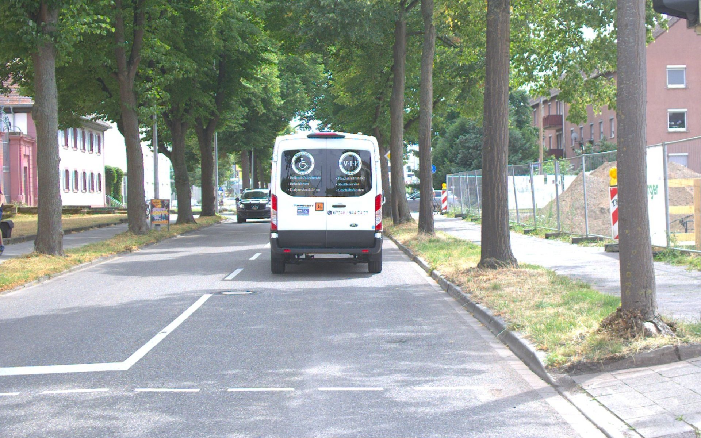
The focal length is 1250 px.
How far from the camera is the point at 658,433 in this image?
7.69m

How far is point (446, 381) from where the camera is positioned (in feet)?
33.0

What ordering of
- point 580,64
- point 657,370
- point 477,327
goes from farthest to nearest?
point 580,64 > point 477,327 > point 657,370

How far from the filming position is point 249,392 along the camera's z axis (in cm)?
953

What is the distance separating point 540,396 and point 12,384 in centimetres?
430

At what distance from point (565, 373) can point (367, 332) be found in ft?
12.8

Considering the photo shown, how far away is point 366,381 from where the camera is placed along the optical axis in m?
10.0

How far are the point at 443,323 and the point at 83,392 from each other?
560 centimetres

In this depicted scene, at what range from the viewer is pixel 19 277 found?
22.2 metres

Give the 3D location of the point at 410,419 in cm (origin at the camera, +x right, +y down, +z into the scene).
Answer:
(42, 136, 838)

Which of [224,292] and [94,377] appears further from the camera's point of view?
[224,292]

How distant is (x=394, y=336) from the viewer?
1308cm

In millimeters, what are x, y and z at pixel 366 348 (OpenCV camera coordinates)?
(179, 1312, 12385)

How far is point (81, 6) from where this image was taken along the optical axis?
2685cm

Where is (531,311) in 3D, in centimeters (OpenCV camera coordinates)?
(200, 105, 1368)

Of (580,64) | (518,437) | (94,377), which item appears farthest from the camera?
(580,64)

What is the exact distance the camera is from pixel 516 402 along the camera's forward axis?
9030 mm

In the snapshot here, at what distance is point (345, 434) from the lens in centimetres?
796

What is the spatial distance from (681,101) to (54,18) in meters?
58.6

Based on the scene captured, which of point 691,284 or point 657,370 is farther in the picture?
point 691,284

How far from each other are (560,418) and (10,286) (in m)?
13.7

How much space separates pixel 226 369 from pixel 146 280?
1184 cm

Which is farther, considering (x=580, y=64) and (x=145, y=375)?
(x=580, y=64)
